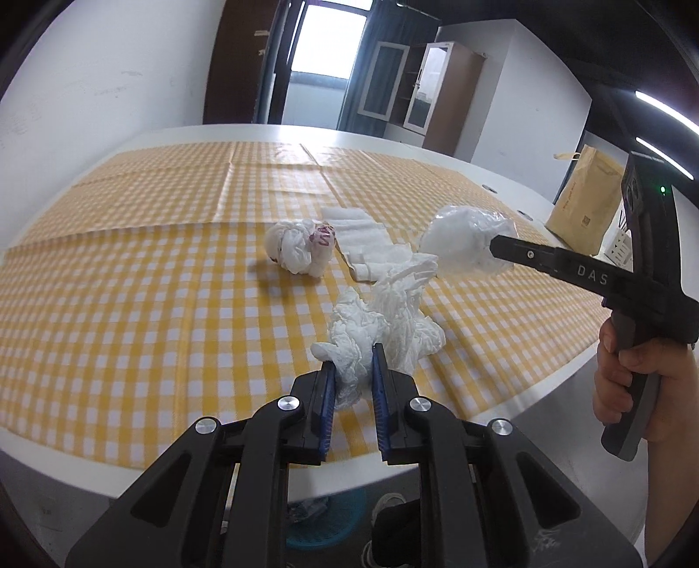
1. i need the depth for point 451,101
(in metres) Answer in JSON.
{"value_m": 1.95}
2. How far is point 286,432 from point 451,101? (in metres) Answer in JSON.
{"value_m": 2.78}
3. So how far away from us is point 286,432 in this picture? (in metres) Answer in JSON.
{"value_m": 0.07}
